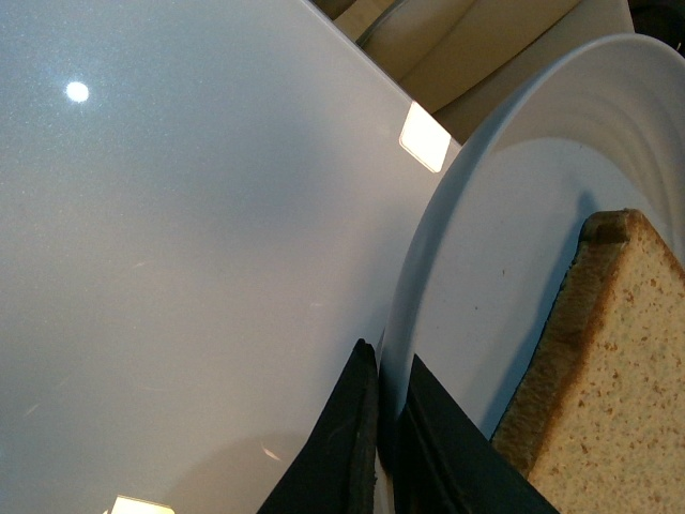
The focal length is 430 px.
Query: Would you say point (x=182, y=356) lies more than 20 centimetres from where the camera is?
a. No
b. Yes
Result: b
